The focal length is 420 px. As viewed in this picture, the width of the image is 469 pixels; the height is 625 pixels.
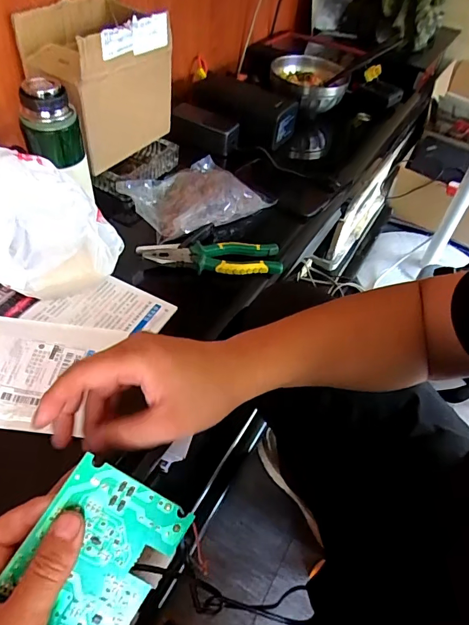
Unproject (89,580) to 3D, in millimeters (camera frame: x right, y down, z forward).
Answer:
(-89, 163, 257)

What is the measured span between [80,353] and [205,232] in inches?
10.05

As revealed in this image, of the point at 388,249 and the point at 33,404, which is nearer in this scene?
the point at 33,404

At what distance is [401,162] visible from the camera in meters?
1.23

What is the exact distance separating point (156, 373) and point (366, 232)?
100.4cm

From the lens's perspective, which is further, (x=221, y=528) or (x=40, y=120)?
(x=221, y=528)

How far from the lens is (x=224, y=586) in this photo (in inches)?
26.97

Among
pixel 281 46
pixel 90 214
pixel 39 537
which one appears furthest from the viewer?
pixel 281 46

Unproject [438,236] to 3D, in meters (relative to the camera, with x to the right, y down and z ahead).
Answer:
(0.522, -0.194, 1.078)

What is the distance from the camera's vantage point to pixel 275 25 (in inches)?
40.95

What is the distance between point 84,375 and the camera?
277 mm

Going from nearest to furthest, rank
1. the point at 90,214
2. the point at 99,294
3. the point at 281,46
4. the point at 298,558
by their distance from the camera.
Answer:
the point at 90,214 < the point at 99,294 < the point at 298,558 < the point at 281,46

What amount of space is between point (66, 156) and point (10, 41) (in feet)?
0.65

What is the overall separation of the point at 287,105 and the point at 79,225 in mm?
487

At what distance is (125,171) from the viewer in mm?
658

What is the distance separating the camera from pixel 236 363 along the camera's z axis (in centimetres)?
31.8

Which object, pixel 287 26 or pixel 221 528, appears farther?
pixel 287 26

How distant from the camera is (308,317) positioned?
381 mm

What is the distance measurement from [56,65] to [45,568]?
585mm

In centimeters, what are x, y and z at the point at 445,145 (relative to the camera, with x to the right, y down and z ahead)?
(63.8, -50.4, 127.4)

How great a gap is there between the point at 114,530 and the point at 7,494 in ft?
1.73

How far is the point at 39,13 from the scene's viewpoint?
535 mm

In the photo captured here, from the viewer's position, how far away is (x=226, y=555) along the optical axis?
0.71 metres
